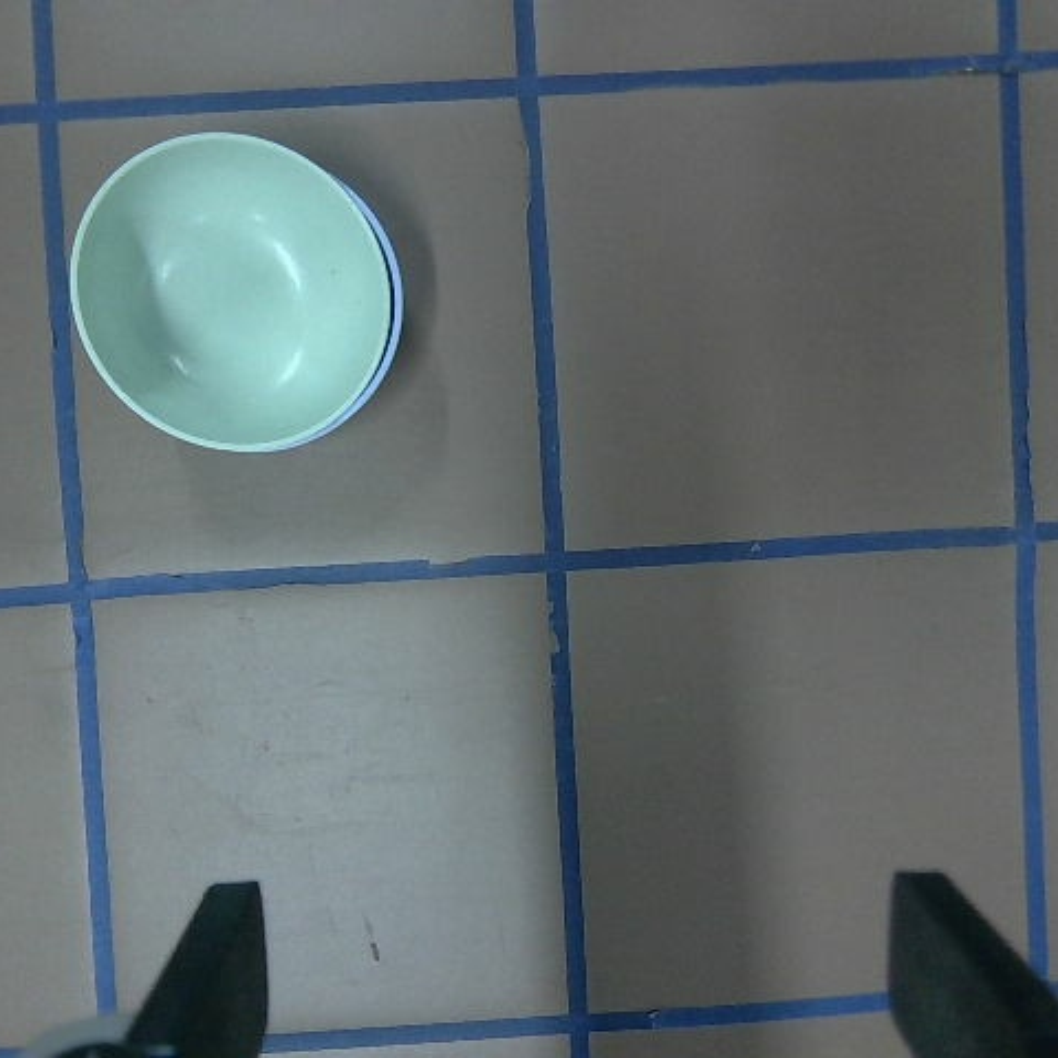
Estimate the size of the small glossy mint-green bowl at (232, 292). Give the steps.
Real span ≈ 14.1 cm
Opposite edges: (85, 218), (382, 367)
Apparent span = √((382 − 85)² + (367 − 218)²) = 332 px
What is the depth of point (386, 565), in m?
0.521
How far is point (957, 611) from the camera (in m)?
0.526
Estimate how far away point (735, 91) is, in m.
0.516
